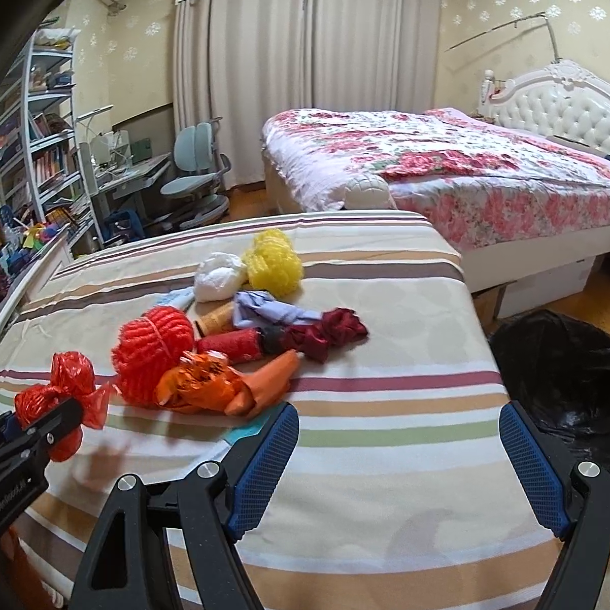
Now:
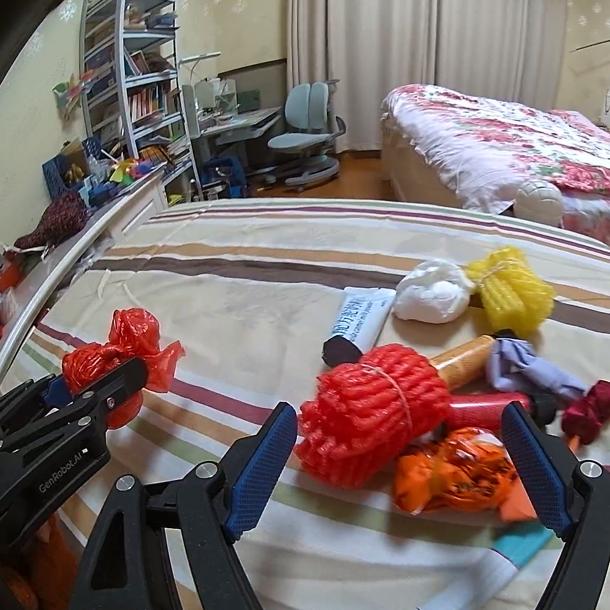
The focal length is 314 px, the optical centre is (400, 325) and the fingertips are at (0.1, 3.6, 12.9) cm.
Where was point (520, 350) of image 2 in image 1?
[255, 297]
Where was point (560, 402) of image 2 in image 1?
[288, 329]
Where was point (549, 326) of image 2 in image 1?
[311, 282]
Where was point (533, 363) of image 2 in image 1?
[265, 304]
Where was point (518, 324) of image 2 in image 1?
[272, 283]
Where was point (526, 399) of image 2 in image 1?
[256, 331]
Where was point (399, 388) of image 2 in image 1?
[154, 327]
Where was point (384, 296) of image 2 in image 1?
[190, 289]
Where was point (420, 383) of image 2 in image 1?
[168, 322]
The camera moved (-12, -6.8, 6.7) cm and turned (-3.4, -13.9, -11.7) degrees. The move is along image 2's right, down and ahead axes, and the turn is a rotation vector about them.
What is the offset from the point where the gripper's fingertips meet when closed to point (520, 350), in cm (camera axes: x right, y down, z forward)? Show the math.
Same point in image 1: (255, 297)
Lens distortion: too large to triangulate
Depth by eye ≈ 17.9 cm
Right of the camera ≈ 7.3 cm
Down from the camera ≈ 1.5 cm
From the fingertips = (right, down, depth) - fingertips = (7.3, 1.5, 17.9) - (0.1, 3.6, 12.9) = (7.2, -2.1, 5.0) cm
Between the fingers? no
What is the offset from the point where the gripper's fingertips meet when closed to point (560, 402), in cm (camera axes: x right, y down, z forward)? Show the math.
Same point in image 1: (288, 329)
Lens distortion: too large to triangulate
Depth by eye ≈ 17.3 cm
Right of the camera ≈ 10.0 cm
Down from the camera ≈ 4.8 cm
From the fingertips = (right, down, depth) - fingertips = (10.0, 4.8, 17.3) - (0.1, 3.6, 12.9) = (9.9, 1.2, 4.4) cm
Between the fingers? no
